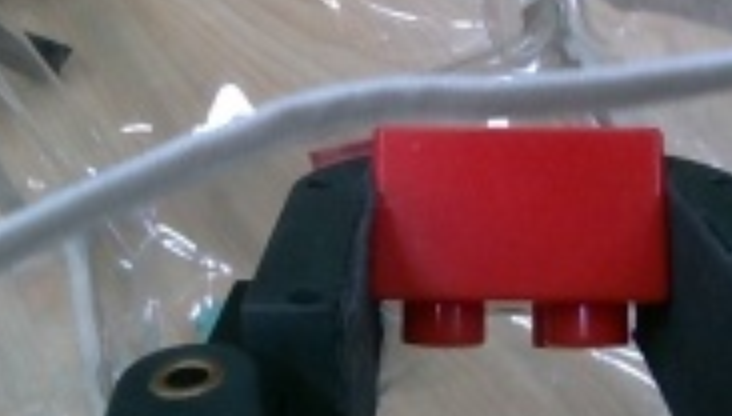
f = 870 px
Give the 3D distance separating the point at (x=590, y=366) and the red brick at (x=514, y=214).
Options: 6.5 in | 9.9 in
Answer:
9.9 in
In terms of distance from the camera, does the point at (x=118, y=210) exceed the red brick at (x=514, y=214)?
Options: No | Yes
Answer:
Yes
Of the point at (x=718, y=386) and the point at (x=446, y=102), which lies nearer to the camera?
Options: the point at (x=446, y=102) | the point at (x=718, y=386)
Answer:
the point at (x=718, y=386)
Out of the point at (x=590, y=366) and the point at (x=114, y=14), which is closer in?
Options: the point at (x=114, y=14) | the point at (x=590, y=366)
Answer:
the point at (x=590, y=366)
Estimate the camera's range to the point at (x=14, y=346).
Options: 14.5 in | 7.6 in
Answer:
14.5 in
